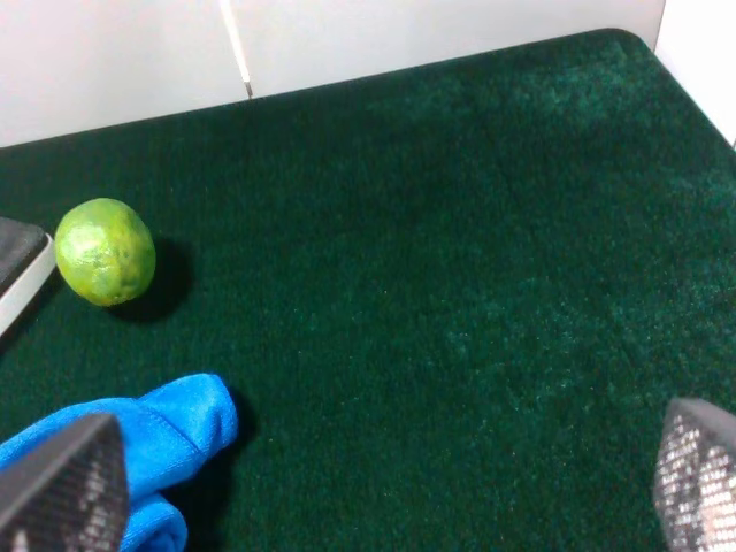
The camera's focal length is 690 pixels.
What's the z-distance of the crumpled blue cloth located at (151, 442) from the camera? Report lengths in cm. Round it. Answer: 31 cm
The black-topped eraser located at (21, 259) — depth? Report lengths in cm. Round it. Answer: 43 cm
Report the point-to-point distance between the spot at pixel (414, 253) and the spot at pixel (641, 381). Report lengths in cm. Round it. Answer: 15 cm
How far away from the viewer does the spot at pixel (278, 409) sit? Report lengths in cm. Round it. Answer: 36 cm
